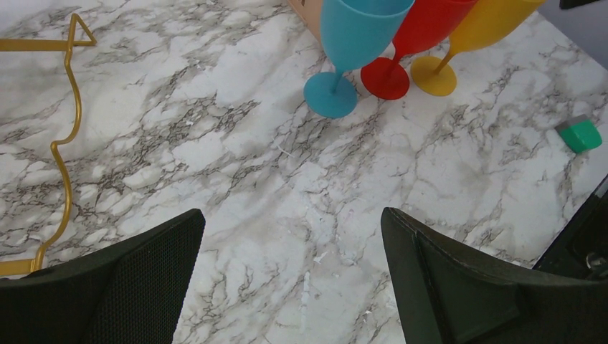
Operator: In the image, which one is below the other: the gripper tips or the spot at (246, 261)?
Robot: the spot at (246, 261)
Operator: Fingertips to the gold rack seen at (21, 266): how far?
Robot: 25.6 cm
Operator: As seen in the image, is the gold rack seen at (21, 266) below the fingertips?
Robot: yes
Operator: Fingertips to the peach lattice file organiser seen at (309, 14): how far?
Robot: 39.0 cm
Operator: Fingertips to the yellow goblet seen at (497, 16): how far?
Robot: 33.1 cm
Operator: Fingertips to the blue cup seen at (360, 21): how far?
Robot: 20.0 cm
